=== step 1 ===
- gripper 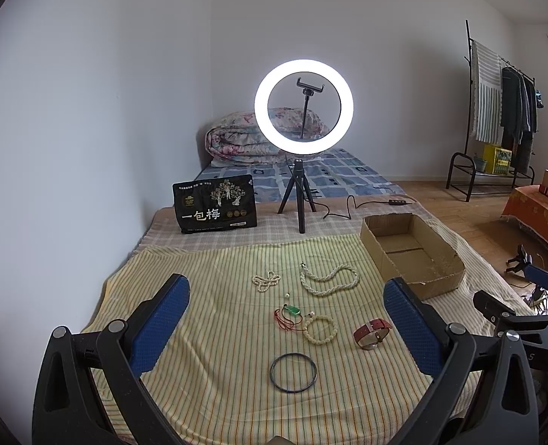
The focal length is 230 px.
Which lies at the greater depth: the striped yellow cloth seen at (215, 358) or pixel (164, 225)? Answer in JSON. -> {"value": "pixel (164, 225)"}
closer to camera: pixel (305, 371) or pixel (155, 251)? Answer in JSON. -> {"value": "pixel (305, 371)"}
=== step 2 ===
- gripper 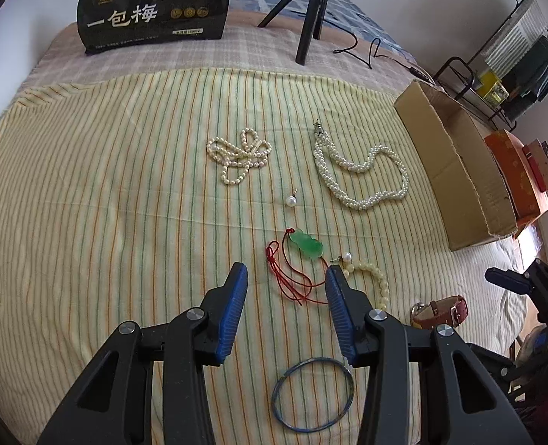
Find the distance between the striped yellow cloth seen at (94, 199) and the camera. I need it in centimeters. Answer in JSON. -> {"value_cm": 14.6}
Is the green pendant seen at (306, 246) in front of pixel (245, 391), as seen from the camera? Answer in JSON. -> {"value": false}
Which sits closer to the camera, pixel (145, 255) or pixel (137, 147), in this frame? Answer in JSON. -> {"value": "pixel (145, 255)"}
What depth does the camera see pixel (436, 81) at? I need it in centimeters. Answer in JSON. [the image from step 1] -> {"value_cm": 146.5}
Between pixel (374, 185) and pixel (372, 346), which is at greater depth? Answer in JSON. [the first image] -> {"value": "pixel (374, 185)"}
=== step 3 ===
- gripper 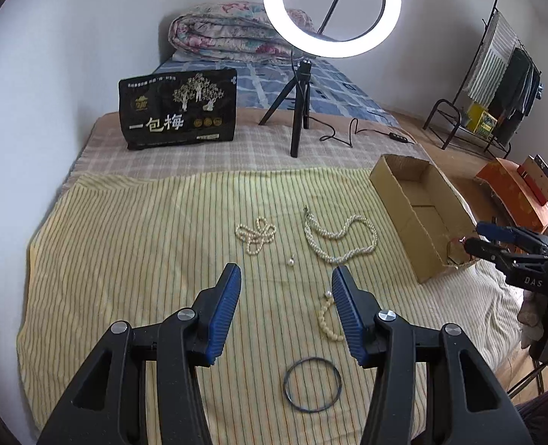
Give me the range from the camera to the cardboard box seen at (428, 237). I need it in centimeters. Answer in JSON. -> {"value_cm": 29.3}
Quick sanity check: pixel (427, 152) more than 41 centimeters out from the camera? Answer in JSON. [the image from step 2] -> {"value": false}
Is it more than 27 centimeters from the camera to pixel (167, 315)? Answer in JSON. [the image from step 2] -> {"value": false}
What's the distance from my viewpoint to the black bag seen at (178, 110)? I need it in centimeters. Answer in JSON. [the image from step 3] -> {"value_cm": 37.9}
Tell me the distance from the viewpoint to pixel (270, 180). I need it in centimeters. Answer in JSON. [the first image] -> {"value_cm": 106.9}
